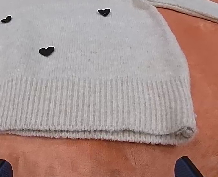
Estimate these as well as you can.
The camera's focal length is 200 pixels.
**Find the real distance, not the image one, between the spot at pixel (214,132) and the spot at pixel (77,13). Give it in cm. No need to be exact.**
25 centimetres

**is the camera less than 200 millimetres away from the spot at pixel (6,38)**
No

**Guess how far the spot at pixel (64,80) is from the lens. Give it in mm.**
197 millimetres

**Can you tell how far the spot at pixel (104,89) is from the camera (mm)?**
194 millimetres

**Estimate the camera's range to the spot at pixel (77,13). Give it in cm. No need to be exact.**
29 centimetres

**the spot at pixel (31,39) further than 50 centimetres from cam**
No

